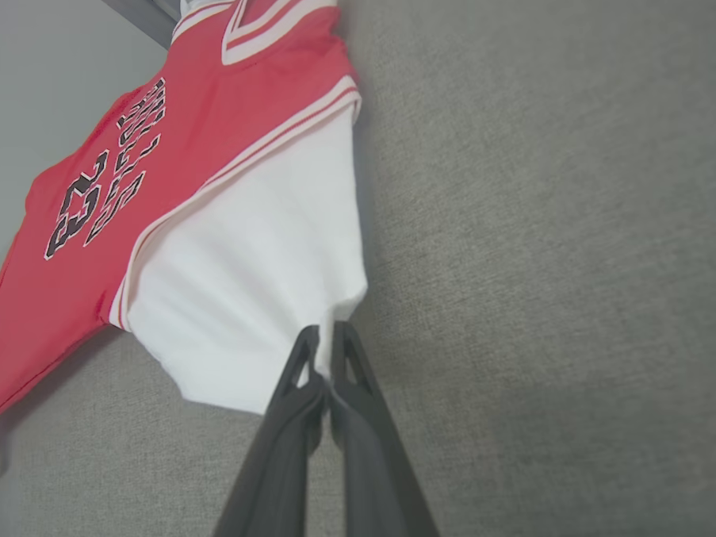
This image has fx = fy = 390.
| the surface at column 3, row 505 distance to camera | 24 cm. |
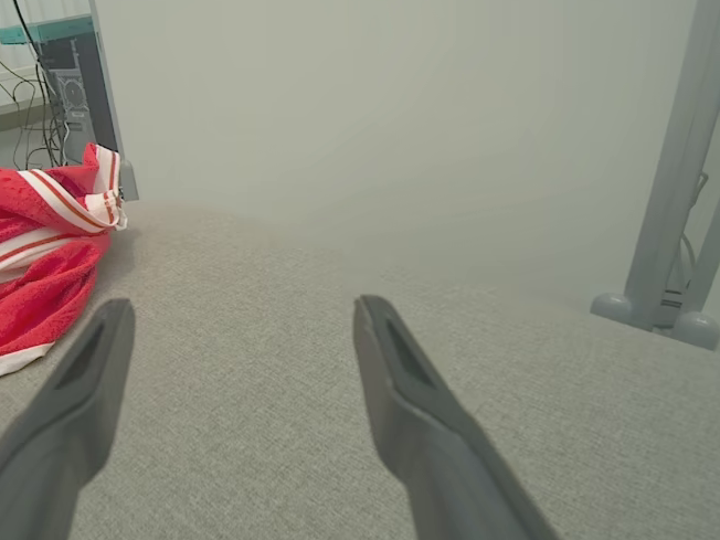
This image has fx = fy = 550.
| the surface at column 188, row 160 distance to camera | 96 cm. |
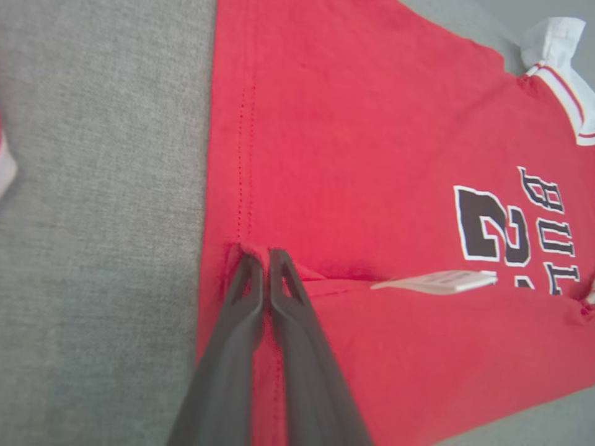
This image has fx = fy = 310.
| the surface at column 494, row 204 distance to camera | 20 cm. |
